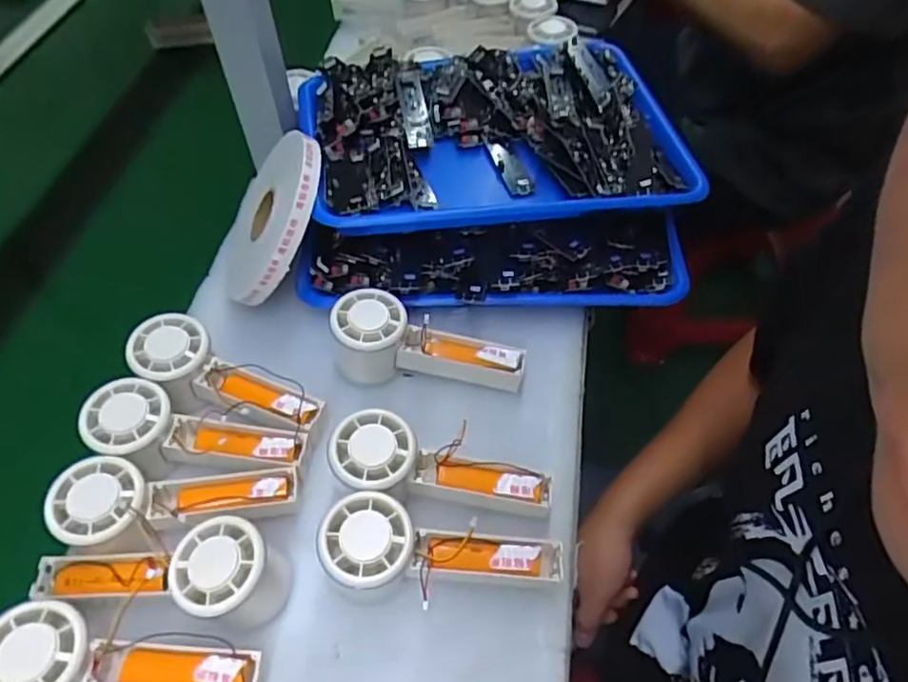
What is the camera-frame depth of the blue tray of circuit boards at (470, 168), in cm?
58.4
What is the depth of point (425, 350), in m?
0.475
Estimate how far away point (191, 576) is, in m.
0.381
